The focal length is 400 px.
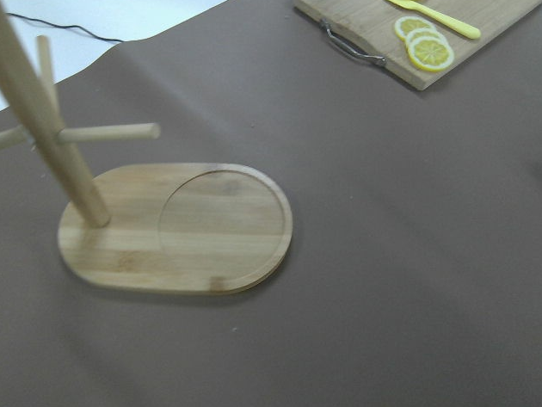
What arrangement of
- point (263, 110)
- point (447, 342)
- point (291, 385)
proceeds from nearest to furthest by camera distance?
point (291, 385)
point (447, 342)
point (263, 110)

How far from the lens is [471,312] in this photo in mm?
353

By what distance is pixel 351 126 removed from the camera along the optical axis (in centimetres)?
47.0

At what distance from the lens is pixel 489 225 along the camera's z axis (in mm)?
403

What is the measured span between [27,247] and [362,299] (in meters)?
0.313

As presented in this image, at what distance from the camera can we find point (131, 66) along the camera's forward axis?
510 millimetres

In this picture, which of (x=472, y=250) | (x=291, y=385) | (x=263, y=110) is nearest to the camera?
(x=291, y=385)

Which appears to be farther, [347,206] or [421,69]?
[421,69]

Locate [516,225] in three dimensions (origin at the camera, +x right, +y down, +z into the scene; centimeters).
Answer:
(24.9, 2.3, 40.4)

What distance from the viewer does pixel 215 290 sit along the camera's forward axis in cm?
34.8

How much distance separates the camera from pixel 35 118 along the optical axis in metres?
0.259

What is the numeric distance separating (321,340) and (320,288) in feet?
0.149

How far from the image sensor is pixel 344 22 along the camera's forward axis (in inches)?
21.63

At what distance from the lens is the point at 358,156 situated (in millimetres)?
446

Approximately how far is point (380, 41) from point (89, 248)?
43.4cm

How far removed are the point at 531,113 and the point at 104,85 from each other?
0.527 metres

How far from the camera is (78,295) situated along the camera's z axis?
34.9cm

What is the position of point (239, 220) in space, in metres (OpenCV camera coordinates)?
(-0.030, 0.017, 0.388)

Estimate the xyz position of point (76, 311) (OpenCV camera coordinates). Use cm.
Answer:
(-16.7, 9.2, 34.2)

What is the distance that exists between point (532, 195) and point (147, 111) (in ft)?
1.438

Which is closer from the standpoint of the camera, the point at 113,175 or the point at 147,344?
the point at 147,344

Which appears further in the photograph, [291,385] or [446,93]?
[446,93]

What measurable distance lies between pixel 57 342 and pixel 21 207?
147 millimetres
